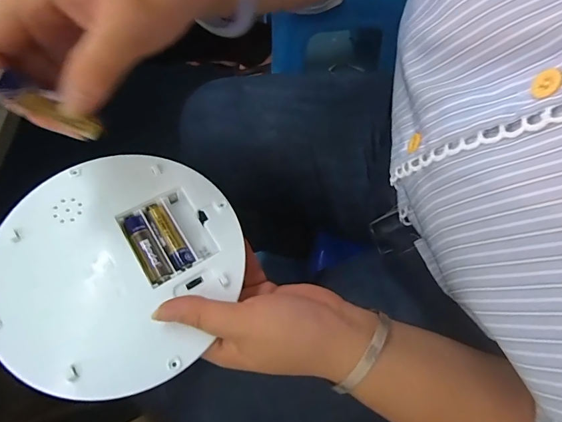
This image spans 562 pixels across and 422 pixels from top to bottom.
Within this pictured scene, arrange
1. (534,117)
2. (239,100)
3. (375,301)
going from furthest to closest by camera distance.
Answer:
(239,100) → (375,301) → (534,117)

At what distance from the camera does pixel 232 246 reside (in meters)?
0.247

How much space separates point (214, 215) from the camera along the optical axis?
10.14 inches

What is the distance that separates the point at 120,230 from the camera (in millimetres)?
245

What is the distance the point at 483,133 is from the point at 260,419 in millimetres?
324

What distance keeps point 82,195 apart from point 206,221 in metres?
0.083

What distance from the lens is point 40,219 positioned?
239mm

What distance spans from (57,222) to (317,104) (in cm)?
30.8

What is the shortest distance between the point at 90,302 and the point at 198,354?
72mm

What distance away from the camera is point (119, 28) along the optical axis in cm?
16.9

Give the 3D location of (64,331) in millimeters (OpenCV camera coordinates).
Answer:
(-122, 68, 213)

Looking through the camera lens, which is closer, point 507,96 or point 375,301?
point 507,96

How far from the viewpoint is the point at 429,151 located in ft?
0.681

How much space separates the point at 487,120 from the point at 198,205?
0.179m

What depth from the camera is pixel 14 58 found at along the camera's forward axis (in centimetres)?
17.6

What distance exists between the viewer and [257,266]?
0.267 m

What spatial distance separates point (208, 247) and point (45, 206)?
10.8 centimetres

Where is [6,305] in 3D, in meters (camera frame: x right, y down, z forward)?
(-0.156, 0.054, 0.215)

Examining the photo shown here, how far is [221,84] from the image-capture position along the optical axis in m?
0.470

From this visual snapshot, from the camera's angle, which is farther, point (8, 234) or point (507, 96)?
point (8, 234)

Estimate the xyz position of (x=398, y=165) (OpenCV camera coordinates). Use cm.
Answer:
(7.5, -2.9, 23.9)

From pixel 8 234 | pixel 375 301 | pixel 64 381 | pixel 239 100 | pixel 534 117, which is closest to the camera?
pixel 534 117

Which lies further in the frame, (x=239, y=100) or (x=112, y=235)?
(x=239, y=100)
